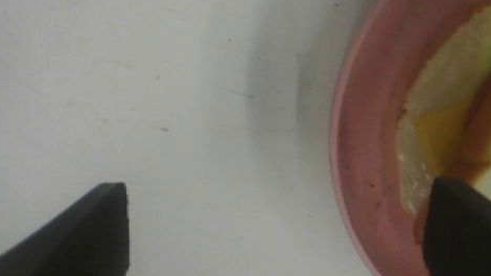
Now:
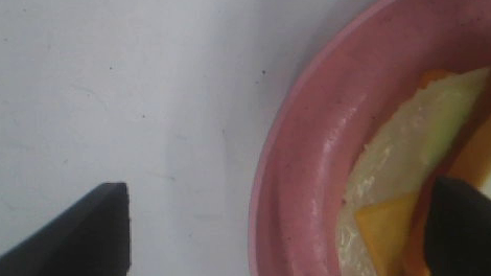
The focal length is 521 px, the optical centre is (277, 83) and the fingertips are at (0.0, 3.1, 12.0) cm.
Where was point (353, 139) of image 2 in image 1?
[412, 63]
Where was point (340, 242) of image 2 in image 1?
[399, 146]
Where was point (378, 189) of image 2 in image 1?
[435, 99]
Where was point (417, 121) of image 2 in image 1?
[471, 42]
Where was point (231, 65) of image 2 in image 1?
out of view
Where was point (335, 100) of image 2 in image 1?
[400, 29]
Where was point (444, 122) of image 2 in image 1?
out of view
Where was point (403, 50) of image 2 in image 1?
out of view
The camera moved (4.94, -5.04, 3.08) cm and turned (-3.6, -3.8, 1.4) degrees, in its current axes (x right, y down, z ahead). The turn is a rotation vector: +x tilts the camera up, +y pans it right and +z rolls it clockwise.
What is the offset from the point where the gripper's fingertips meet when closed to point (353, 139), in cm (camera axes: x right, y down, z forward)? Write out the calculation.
Same point in image 1: (412, 63)
Lens distortion: small
Without the rotation = (412, 63) rotated by (3.6, 3.8, -1.4) degrees = (449, 26)
Parallax in y = 26 - 139 = -113 px
Pixels from centre = 26 - 83 = -57 px
Depth = (focal length × move down - pixels from centre × move ahead) / parallax = (521 × (-5.04) - (-57) × 3.08) / (-113) = (-2625.84 - (-175.56)) / (-113) = -2450.28 / (-113) = 21.7 cm
Right of the camera = (x - centre x) × depth / focal length = (353 - 277) × 21.7 / 521 = 3.2 cm
Down from the camera = (y - centre y) × depth / focal length = (139 - 83) × 21.7 / 521 = 2.3 cm
From the fingertips = (right, down, depth) - fingertips = (3.2, 2.3, 21.7) - (0.0, 3.1, 12.0) = (3.2, -0.8, 9.7) cm
Would the fingertips close on that exact spot? no
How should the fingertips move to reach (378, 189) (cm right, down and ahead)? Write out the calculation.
Same point in image 1: (435, 99)
Lens distortion: small
Without the rotation = (435, 99) rotated by (3.6, 3.8, -1.4) degrees = (474, 62)
Parallax in y = 62 - 189 = -127 px
Pixels from centre = 62 - 83 = -21 px
Depth = (focal length × move down - pixels from centre × move ahead) / parallax = (521 × (-5.04) - (-21) × 3.08) / (-127) = (-2625.84 - (-64.68)) / (-127) = -2561.16 / (-127) = 20.2 cm
Right of the camera = (x - centre x) × depth / focal length = (378 - 277) × 20.2 / 521 = 3.9 cm
Down from the camera = (y - centre y) × depth / focal length = (189 - 83) × 20.2 / 521 = 4.1 cm
From the fingertips = (right, down, depth) - fingertips = (3.9, 4.1, 20.2) - (0.0, 3.1, 12.0) = (3.9, 1.0, 8.2) cm
Would the fingertips close on that exact spot? no
